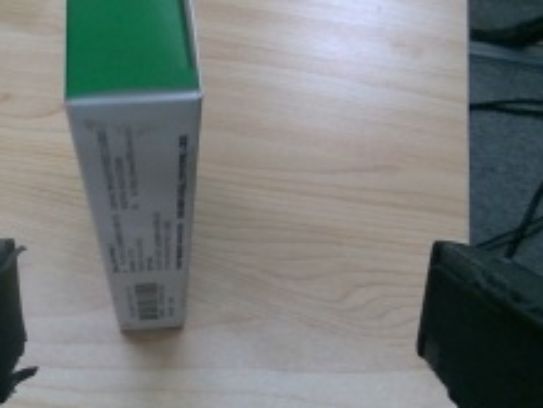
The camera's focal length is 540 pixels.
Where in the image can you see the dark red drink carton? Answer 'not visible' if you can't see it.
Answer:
not visible
